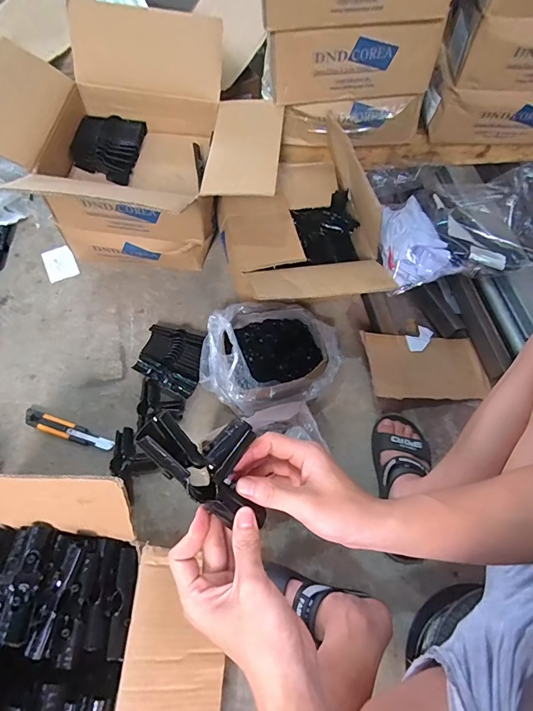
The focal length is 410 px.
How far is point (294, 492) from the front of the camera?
0.354 metres

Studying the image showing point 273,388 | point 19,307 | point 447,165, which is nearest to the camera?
point 273,388

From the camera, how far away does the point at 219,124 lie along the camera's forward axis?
31.76 inches

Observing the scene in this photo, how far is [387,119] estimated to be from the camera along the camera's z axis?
85.8 cm

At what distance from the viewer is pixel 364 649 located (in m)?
0.532

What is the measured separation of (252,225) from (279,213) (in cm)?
6.7

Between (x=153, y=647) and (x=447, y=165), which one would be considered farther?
(x=447, y=165)

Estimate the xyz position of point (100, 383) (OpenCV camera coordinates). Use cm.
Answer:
(-33.9, 5.6, 83.7)

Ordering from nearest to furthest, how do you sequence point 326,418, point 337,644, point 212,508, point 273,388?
point 212,508 < point 337,644 < point 273,388 < point 326,418

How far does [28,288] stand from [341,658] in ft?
3.051

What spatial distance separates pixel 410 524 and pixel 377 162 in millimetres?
912

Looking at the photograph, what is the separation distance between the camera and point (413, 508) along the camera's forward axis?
0.365m

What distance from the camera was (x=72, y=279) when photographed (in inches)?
37.25

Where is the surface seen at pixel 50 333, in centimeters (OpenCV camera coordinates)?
(-46.7, -4.7, 89.1)

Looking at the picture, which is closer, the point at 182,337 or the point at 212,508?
the point at 212,508

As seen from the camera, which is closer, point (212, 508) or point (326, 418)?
point (212, 508)

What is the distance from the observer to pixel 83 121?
88.1 centimetres

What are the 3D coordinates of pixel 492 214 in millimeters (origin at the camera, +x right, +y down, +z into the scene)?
(502, -312, 912)

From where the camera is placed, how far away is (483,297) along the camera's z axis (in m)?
0.898

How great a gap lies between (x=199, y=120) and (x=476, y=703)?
3.407 feet

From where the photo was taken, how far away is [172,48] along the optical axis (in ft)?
2.479

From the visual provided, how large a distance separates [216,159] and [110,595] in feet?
2.395

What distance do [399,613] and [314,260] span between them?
2.175 ft
